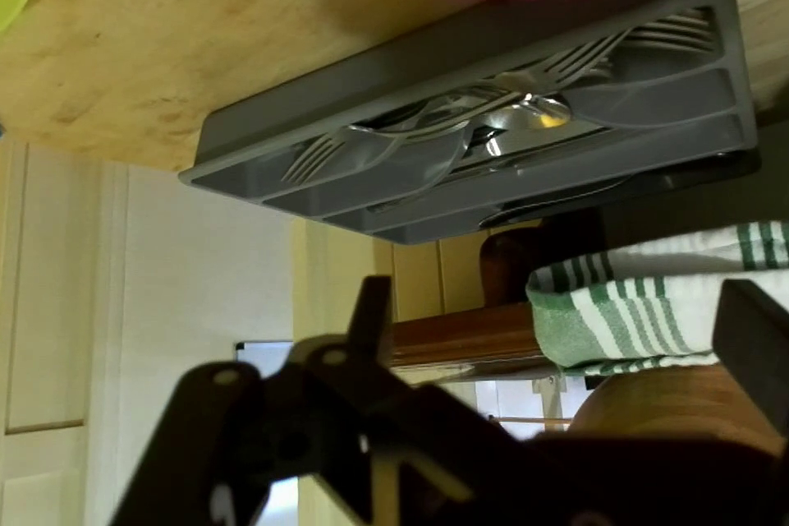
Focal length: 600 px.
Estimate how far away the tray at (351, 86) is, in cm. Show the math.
Actual span ≈ 31.0 cm
Edges: (182, 180), (745, 61)
Span in pixels = sqrt((745 - 182)^2 + (180 - 61)^2) = 575 px
Distance from the camera = focal length * actual span / span in pixels = 600 * 31.0 / 575 = 32.3 cm
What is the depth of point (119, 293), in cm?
164.6
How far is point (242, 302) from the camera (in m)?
1.886
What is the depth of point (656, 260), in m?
0.380
